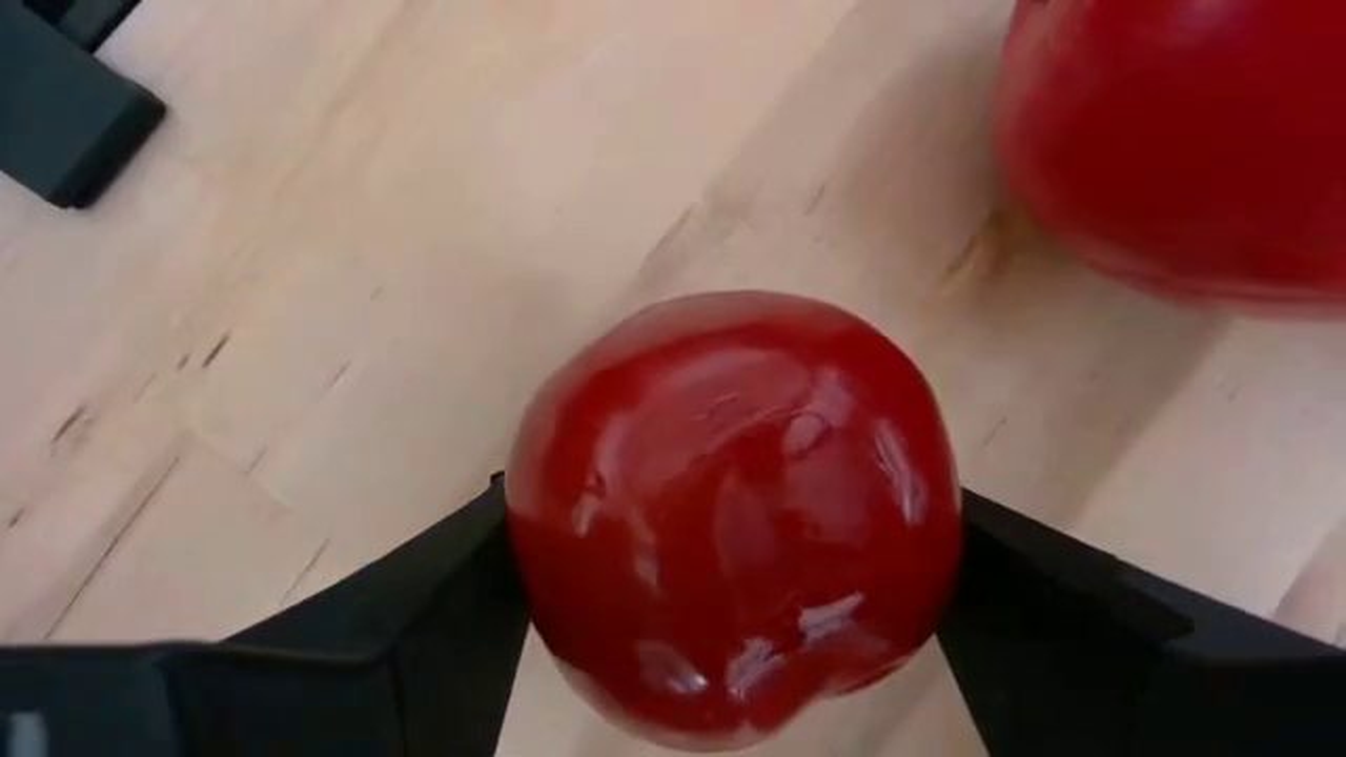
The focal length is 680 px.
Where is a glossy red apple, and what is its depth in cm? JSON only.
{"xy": [737, 524], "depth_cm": 7.3}
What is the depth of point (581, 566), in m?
0.075
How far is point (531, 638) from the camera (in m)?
0.127
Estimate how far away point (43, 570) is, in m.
0.121
